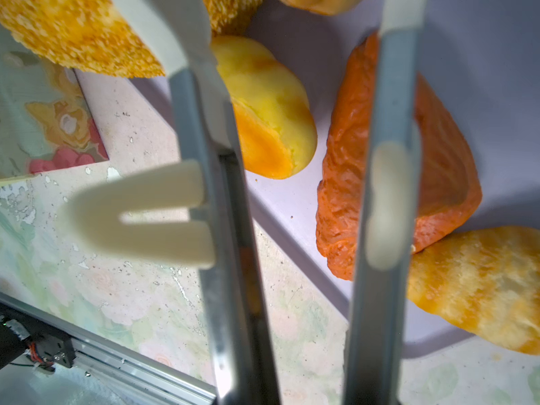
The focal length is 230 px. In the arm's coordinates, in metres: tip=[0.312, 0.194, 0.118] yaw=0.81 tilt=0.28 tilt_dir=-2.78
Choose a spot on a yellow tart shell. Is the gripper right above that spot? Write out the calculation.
Yellow tart shell: pixel (269, 105)
Where the gripper would land: (323, 253)
Gap right in the picture ≈ -0.022 m
Gap up in the picture ≈ 0.087 m
Picture right, in the arm's axes = (cos(yaw), sin(yaw)) = (cos(0.81), sin(0.81)) = (0.689, 0.724)
Picture up, in the arm's axes = (-sin(yaw), cos(yaw)) = (-0.724, 0.689)
Move = gap right × picture right + gap up × picture up = -0.022 × (0.689, 0.724) + 0.087 × (-0.724, 0.689) = (-0.078, 0.044) m
Goal = tip + move = (0.312, 0.194) + (-0.078, 0.044) = (0.234, 0.238) m
Length of the move = √((-0.078)² + 0.044²) = 0.090 m
Lined up (within 0.02 m)? 0.090 ≥ 0.02, so no
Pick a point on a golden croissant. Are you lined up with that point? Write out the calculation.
Golden croissant: pixel (514, 291)
Where the gripper would land: (323, 253)
Gap right in the picture ≈ 0.103 m
Gap up in the picture ≈ 0.002 m
Picture right, in the arm's axes = (cos(yaw), sin(yaw)) = (cos(0.81), sin(0.81)) = (0.689, 0.724)
Picture up, in the arm's axes = (-sin(yaw), cos(yaw)) = (-0.724, 0.689)
Move = gap right × picture right + gap up × picture up = 0.103 × (0.689, 0.724) + 0.002 × (-0.724, 0.689) = (0.070, 0.076) m
Goal = tip + move = (0.312, 0.194) + (0.070, 0.076) = (0.382, 0.270) m
Length of the move = √(0.070² + 0.076²) = 0.103 m
Lined up (within 0.02 m)? 0.103 ≥ 0.02, so no
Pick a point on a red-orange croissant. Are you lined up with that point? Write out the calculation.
Red-orange croissant: pixel (441, 168)
Where the gripper would land: (323, 253)
Gap right in the picture ≈ 0.057 m
Gap up in the picture ≈ 0.060 m
Picture right, in the arm's axes = (cos(yaw), sin(yaw)) = (cos(0.81), sin(0.81)) = (0.689, 0.724)
Picture up, in the arm's axes = (-sin(yaw), cos(yaw)) = (-0.724, 0.689)
Move = gap right × picture right + gap up × picture up = 0.057 × (0.689, 0.724) + 0.060 × (-0.724, 0.689) = (-0.004, 0.083) m
Goal = tip + move = (0.312, 0.194) + (-0.004, 0.083) = (0.308, 0.277) m
Length of the move = √((-0.004)² + 0.083²) = 0.083 m
Lined up (within 0.02 m)? 0.083 ≥ 0.02, so no
